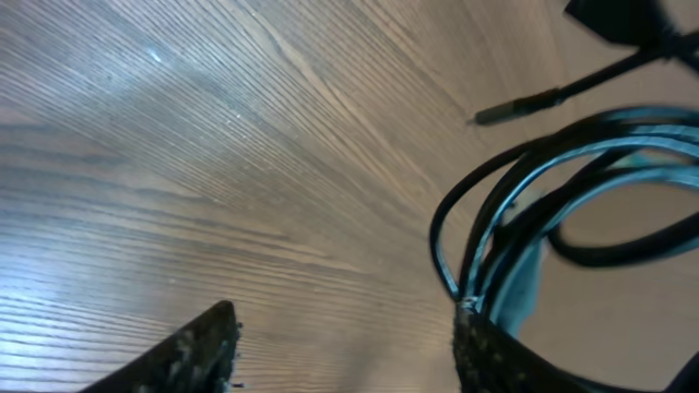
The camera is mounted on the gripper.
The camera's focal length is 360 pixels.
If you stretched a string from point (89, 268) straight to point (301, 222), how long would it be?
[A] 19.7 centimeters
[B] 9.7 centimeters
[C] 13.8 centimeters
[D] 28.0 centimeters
A
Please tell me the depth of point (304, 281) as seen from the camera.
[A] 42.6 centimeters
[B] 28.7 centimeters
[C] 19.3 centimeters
A
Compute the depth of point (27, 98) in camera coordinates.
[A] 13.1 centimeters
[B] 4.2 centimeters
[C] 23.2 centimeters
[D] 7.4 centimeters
C
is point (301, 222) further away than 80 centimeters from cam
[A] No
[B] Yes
A
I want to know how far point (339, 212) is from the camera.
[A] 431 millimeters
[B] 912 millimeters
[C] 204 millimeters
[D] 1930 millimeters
A
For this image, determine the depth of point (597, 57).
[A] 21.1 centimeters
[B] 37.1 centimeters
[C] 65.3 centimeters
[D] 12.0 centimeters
C
